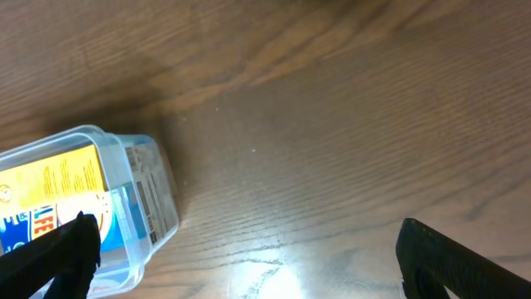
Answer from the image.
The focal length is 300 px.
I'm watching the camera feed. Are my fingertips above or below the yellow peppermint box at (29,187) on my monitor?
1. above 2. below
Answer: 2
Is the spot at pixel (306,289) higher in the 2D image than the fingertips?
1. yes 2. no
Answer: 2
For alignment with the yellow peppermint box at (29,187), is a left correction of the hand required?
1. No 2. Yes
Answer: 2
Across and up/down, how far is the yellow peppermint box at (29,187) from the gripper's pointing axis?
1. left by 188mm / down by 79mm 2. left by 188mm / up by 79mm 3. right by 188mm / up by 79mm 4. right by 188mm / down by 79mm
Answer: 1
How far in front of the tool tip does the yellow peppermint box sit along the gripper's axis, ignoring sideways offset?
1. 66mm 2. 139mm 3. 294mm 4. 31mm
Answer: 2
